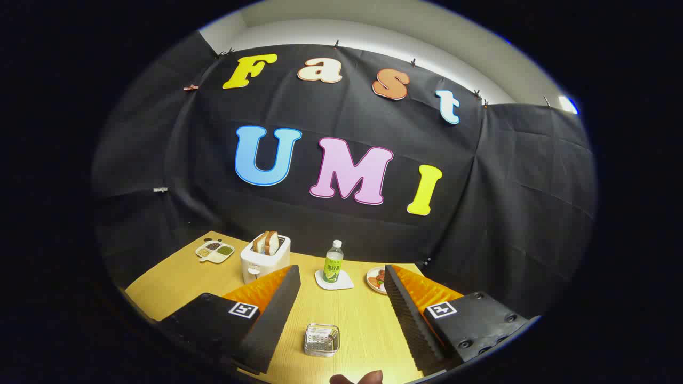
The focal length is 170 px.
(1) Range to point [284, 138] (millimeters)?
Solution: 757
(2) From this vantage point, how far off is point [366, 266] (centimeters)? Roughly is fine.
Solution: 78
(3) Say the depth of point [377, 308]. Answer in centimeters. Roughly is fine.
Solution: 47
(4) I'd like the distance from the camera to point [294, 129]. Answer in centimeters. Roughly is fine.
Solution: 75
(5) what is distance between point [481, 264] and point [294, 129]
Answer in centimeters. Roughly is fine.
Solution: 123
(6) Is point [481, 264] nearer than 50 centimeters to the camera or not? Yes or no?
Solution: No.
